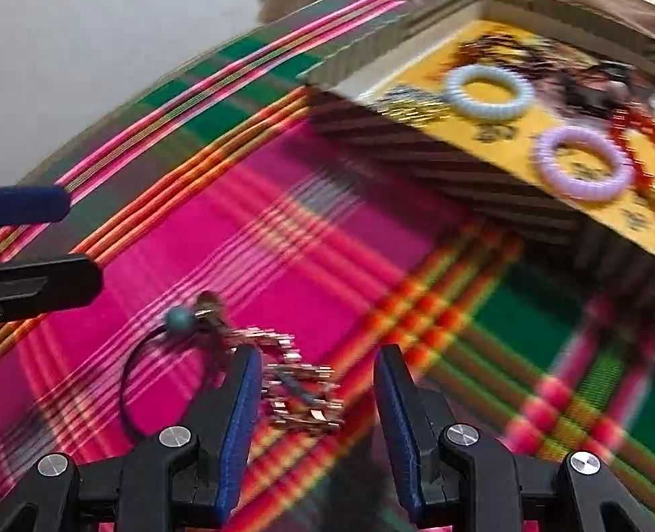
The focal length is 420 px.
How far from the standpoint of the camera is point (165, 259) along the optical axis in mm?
184

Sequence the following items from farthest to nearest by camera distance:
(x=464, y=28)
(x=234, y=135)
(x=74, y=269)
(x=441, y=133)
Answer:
(x=464, y=28)
(x=234, y=135)
(x=441, y=133)
(x=74, y=269)

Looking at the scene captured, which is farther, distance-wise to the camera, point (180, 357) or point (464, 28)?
point (464, 28)

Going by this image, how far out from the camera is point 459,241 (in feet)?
0.554

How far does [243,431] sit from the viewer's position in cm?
8.8

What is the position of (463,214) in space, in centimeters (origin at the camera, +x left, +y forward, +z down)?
(-6.1, 17.7, -2.3)

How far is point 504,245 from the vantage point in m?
0.164

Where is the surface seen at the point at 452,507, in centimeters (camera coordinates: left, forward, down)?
(-2.4, 6.7, 4.6)

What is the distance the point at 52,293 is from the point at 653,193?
0.258m

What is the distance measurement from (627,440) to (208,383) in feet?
0.514

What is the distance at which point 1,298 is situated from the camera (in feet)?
0.308

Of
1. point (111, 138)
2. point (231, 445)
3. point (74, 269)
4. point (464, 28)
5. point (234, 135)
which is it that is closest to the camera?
point (231, 445)

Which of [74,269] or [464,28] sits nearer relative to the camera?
[74,269]

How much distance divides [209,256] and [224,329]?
0.043 m

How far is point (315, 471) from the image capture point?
0.124m

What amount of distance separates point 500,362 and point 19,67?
130.7cm

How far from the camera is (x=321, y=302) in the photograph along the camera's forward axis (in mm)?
161

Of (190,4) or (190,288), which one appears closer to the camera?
(190,288)

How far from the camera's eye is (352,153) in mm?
210

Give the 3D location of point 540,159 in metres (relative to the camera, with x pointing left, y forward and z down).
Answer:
(-0.103, 0.176, -0.050)

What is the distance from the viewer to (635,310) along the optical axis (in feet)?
0.444

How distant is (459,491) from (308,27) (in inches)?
14.01

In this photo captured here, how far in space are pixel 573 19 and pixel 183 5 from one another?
1.257m
